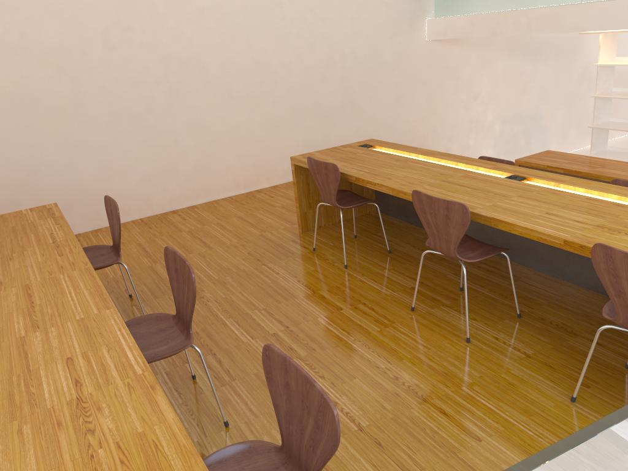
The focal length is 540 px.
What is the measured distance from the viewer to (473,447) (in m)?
1.99

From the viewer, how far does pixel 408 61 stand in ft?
20.2

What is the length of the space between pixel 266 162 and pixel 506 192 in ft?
10.5

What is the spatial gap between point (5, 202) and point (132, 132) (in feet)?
3.84

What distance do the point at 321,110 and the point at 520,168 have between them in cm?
294

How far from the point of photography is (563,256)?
3079 mm

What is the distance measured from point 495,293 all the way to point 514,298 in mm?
297

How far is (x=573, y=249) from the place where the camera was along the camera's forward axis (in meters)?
2.15

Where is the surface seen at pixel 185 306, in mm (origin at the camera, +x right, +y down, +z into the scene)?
(-512, 282, 2168)

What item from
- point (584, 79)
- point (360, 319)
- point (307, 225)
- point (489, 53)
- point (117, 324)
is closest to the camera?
point (117, 324)

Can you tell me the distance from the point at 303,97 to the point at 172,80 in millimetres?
1366

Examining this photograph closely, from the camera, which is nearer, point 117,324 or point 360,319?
point 117,324

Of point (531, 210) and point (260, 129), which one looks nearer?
point (531, 210)

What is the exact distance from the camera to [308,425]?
136 cm

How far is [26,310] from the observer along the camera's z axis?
2.04 m

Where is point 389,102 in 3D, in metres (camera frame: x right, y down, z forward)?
(0.85, -1.51, 6.15)

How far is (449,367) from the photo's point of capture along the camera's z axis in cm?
246

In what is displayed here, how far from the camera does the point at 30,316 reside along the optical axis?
1.99 metres

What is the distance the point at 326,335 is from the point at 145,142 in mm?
2944

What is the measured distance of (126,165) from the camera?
16.0ft

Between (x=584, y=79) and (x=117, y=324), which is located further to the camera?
(x=584, y=79)

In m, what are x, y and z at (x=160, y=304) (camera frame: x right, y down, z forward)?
(-0.94, 0.42, 3.33)

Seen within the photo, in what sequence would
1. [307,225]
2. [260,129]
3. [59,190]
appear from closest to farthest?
[307,225]
[59,190]
[260,129]
